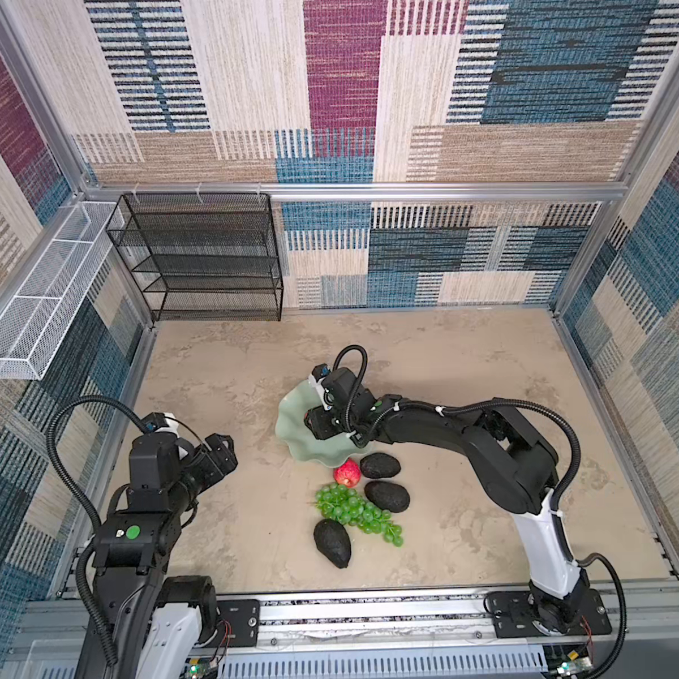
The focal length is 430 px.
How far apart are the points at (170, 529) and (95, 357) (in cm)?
64.4
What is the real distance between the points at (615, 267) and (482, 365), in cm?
38.5
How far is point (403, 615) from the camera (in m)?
0.77
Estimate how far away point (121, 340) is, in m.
1.14
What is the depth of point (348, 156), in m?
0.93
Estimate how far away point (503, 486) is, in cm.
54.7
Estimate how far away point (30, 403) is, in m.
0.80
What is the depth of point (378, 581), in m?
0.80
